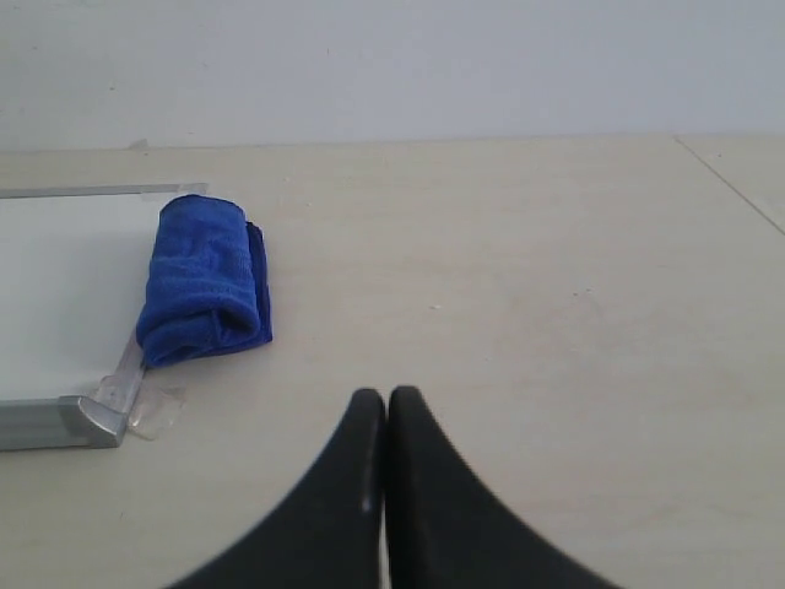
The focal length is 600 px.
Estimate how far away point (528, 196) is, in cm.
57.7
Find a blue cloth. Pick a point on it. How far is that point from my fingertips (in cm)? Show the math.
Where the fingertips would meet: pixel (398, 439), depth ≈ 12.0 cm
Blue cloth: pixel (209, 295), depth ≈ 38.5 cm
Forward = object depth - fingertip depth = 38.5 - 12.0 = 26.5 cm
Right of the fingertips ≈ -11.7 cm
Down from the fingertips ≈ -1.7 cm
Total distance = √(forward² + right² + down²) = √(26.5² + (-11.7)² + (-1.7)²) = 29.0 cm
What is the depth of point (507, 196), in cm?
57.7
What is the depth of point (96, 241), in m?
0.509
